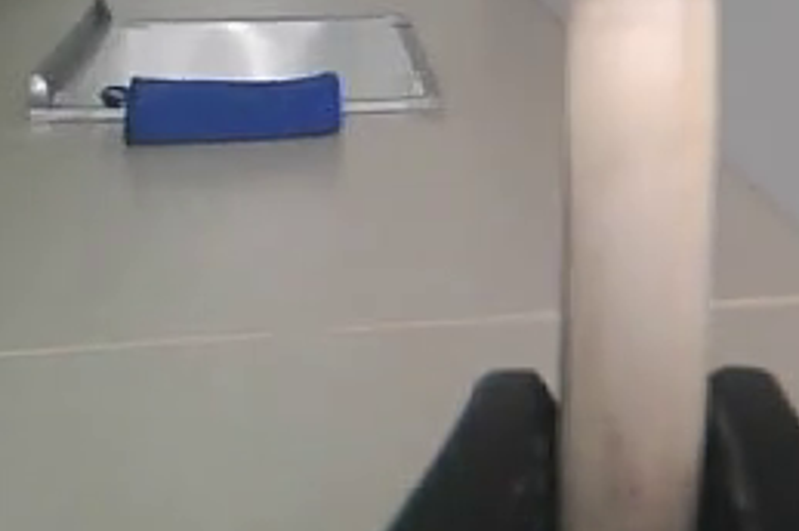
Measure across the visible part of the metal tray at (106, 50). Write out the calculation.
Physical span ≈ 31.2 cm
Opposite edges: (44, 60), (424, 60)
Span in the image = 424 − 44 = 380 px
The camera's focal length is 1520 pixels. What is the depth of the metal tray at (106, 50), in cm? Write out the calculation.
Distance = focal length × physical span ÷ span in the image = 1520 × 31.2 ÷ 380 = 124.8 cm
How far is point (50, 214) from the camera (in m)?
0.900
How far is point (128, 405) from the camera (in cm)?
64.5
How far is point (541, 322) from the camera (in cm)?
74.4
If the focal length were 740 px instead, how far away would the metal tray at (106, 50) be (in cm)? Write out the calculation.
Distance = focal length × physical span ÷ span in the image = 740 × 31.2 ÷ 380 = 60.8 cm
